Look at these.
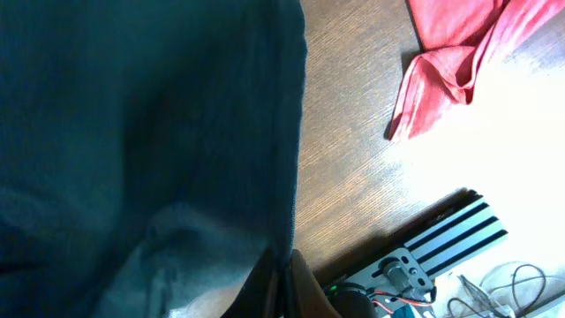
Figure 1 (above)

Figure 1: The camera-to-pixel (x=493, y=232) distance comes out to 32.7 cm.
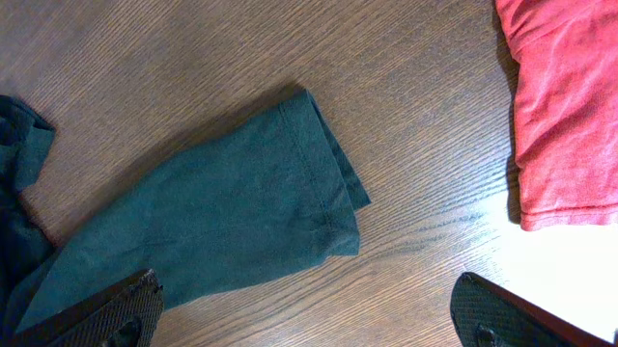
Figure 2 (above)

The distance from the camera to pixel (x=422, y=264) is 26.2 cm.
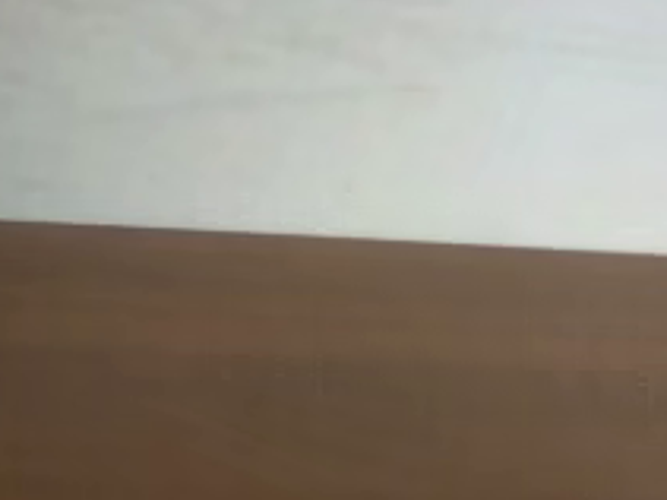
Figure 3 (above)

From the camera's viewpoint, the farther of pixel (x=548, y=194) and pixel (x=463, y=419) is pixel (x=548, y=194).
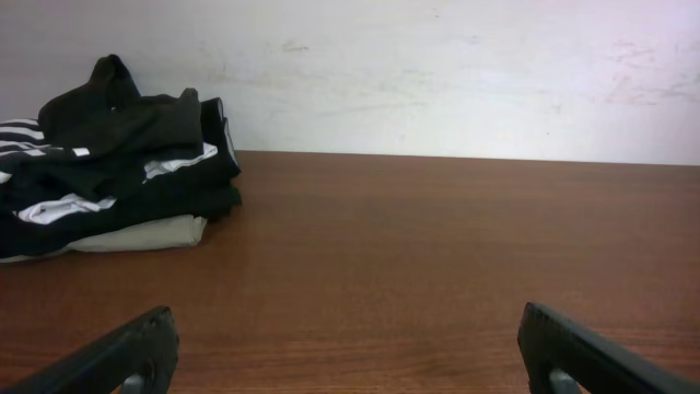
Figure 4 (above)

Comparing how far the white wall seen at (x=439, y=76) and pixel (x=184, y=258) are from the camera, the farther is the white wall seen at (x=439, y=76).
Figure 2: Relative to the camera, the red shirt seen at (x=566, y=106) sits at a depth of 21.6 cm.
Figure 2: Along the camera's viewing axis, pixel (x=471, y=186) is 24.4 cm out.
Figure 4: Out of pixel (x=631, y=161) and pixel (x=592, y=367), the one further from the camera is pixel (x=631, y=161).
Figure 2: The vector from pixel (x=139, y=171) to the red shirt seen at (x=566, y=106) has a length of 34.3 cm.
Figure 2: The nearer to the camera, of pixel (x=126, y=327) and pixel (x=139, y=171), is pixel (x=126, y=327).
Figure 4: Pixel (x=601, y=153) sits 66.3 cm from the camera.
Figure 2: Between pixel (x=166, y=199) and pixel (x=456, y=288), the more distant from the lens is pixel (x=166, y=199).
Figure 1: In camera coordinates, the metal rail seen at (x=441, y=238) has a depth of 33.1 cm.
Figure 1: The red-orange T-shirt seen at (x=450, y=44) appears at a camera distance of 29.4 cm.
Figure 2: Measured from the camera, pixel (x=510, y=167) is 23.7 cm away.
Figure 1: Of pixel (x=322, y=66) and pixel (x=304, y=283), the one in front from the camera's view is pixel (x=304, y=283).
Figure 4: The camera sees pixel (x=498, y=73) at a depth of 58.0 cm.
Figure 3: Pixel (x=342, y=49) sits 60.1 cm from the camera.
